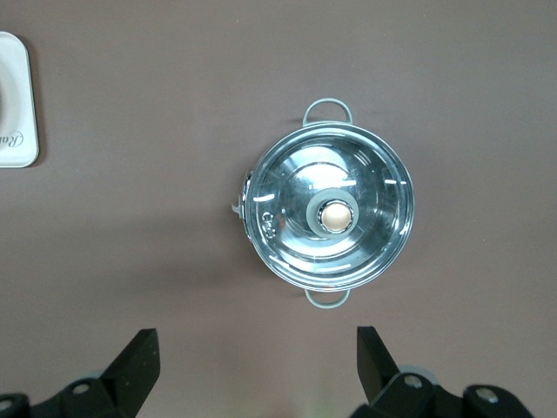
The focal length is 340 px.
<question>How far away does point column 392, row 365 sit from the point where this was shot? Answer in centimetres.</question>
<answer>11.6cm.</answer>
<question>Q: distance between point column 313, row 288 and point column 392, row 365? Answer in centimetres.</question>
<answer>40.3cm.</answer>
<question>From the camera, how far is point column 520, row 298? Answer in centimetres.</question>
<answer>63.5cm.</answer>
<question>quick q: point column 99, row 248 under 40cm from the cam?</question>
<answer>No.</answer>
